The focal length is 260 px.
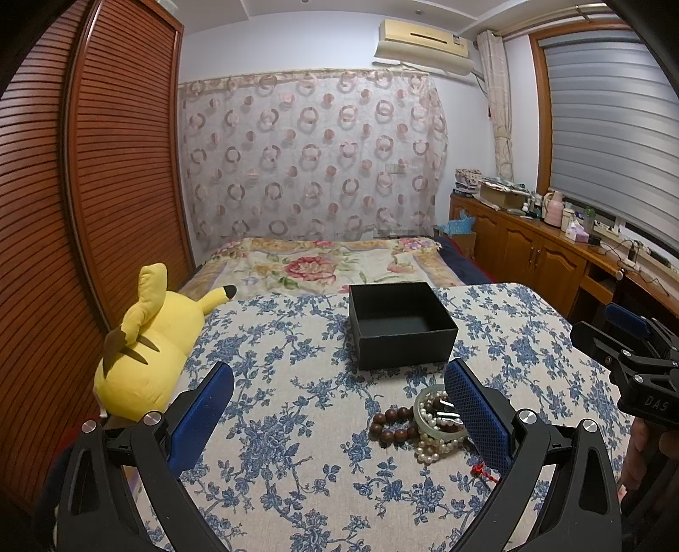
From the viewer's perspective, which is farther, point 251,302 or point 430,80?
point 430,80

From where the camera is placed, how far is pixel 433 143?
1.937 m

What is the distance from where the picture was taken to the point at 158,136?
815 mm

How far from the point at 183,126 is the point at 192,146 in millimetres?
225

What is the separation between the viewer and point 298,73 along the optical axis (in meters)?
1.575

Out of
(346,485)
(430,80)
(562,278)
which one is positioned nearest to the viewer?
(346,485)

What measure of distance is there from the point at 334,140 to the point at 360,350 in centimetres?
204.9

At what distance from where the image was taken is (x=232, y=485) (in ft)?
0.599

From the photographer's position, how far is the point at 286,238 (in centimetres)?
222.9

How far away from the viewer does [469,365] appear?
0.319 meters

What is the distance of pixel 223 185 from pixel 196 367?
6.696 feet

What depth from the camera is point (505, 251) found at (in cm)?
155.8

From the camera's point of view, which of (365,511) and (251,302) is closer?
(365,511)

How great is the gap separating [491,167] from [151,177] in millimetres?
2585

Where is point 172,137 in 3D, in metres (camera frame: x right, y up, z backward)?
(-0.814, 0.739, -0.921)

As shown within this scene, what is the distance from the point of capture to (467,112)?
1814mm

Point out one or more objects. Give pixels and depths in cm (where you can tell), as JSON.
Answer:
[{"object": "yellow plush toy", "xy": [144, 353], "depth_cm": 45.2}, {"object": "slatted wooden wardrobe", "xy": [106, 170]}, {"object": "flowered blanket", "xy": [323, 263], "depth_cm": 133.9}, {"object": "black open box", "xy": [403, 348], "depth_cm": 30.9}]

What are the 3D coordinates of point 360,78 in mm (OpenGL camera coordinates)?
(172, 1750, -1648)
